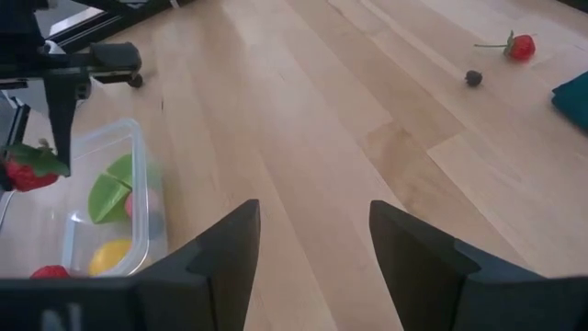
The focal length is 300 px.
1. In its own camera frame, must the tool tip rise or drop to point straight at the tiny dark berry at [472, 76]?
up
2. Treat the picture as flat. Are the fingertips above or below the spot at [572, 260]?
above
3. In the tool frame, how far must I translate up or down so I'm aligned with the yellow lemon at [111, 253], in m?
0.105 m down
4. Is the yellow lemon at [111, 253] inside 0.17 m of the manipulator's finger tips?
no
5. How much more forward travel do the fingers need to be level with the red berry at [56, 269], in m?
0.131 m
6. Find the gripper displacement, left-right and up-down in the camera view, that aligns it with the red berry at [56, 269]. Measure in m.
0.236 m to the left, 0.136 m down
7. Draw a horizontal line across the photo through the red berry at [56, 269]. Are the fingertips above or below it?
above
